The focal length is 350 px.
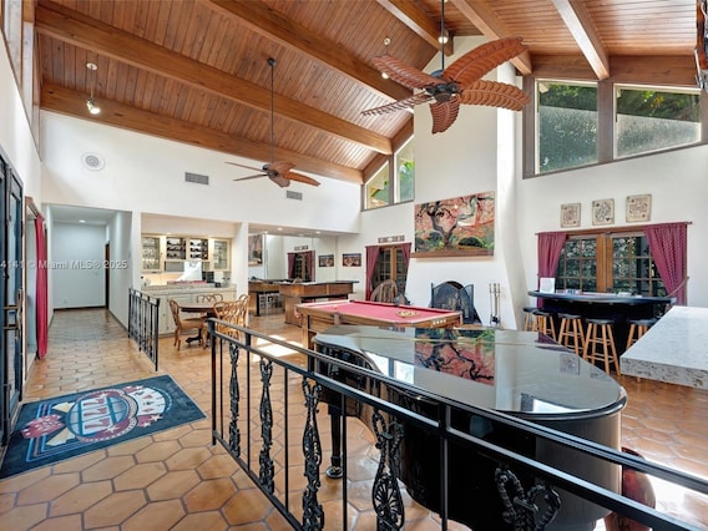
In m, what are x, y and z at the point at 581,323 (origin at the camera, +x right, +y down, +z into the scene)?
(3.27, 0.83, 4.91)

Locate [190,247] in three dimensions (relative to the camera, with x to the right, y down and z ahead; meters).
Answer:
(-3.92, -0.43, 8.58)

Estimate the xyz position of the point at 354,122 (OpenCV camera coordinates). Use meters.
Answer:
(0.04, -3.58, 8.80)

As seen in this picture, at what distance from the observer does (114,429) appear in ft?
9.61

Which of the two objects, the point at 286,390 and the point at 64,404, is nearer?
the point at 286,390

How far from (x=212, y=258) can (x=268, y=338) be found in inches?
301

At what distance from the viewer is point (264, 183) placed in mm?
8549

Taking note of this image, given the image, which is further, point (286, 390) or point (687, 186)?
point (687, 186)

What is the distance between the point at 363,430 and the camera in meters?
2.95

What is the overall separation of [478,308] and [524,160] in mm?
3070

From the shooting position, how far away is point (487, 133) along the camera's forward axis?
21.3 feet

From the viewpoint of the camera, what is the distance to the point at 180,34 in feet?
19.0

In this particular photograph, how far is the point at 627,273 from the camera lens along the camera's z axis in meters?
5.48

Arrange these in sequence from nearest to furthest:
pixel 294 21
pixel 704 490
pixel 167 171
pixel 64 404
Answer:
pixel 704 490 → pixel 64 404 → pixel 294 21 → pixel 167 171

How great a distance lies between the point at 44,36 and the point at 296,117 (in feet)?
13.4

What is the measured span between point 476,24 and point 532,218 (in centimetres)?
348

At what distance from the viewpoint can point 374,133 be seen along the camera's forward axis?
9.29 meters

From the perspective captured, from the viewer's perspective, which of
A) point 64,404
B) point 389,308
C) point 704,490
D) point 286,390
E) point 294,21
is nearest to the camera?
point 704,490

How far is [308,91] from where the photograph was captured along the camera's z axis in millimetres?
7642

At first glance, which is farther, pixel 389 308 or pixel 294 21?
pixel 294 21

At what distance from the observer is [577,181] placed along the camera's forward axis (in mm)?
6012

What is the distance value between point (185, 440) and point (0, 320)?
1.62 metres

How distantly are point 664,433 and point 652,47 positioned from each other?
5348 millimetres
